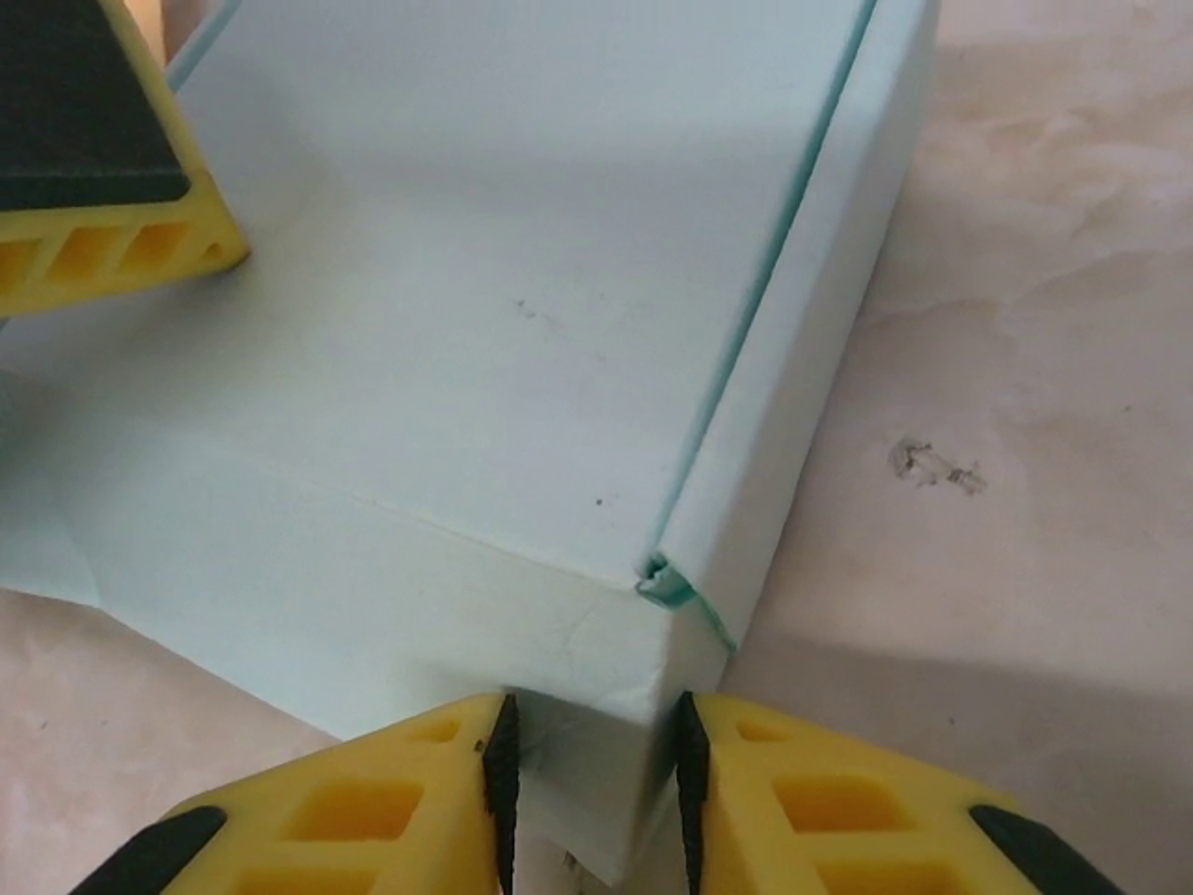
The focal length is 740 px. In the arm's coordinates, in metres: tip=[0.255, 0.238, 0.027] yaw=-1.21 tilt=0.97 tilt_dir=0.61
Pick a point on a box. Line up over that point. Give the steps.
Box: pixel (504, 336)
Going straight down, the gripper lands at: (601, 732)
Offset right in the picture ≈ -0.006 m
Offset up in the picture ≈ 0.048 m
Picture right, in the arm's axes = (cos(yaw), sin(yaw)) = (cos(-1.21), sin(-1.21)) = (0.353, -0.936)
Picture up, in the arm's axes = (-sin(yaw), cos(yaw)) = (0.936, 0.353)
Move = offset right × picture right + offset up × picture up = -0.006 × (0.353, -0.936) + 0.048 × (0.936, 0.353) = (0.043, 0.023) m
Goal = tip + move = (0.255, 0.238) + (0.043, 0.023) = (0.298, 0.261) m
Length of the move = √(0.043² + 0.023²) = 0.049 m
Already lined up (within 0.02 m)? 0.049 ≥ 0.02, so no
